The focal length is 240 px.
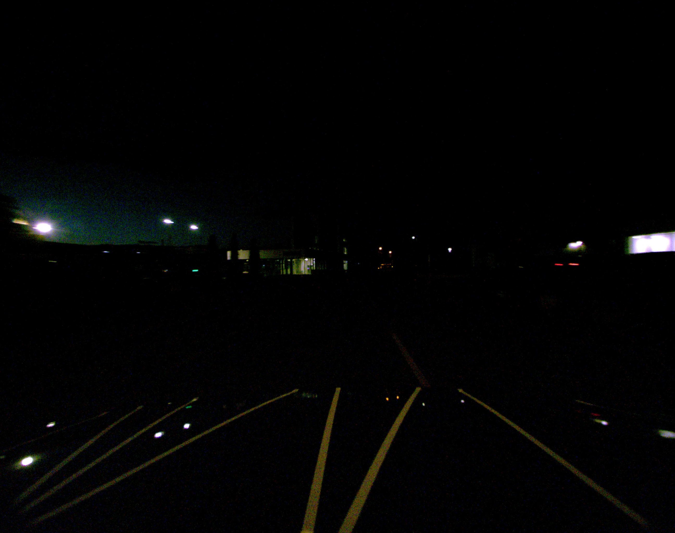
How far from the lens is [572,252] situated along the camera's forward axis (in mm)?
32144

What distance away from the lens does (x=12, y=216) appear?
604 inches

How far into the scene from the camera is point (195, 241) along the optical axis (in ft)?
117

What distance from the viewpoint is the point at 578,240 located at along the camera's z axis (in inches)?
1540

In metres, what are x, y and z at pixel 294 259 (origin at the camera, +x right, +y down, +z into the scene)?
(-8.83, -1.88, 47.06)

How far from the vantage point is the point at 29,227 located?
638 inches

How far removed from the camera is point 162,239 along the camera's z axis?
6387cm

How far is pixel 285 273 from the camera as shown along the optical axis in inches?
1783

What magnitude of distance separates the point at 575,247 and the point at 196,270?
46186mm

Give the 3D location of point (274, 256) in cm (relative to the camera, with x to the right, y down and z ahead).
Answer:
(-1160, -236, 4307)

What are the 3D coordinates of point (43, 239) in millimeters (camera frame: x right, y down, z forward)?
(-46886, -4728, 37678)

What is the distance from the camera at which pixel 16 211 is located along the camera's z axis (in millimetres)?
16080

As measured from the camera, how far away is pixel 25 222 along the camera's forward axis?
15910mm

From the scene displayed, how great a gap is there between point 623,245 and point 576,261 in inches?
493
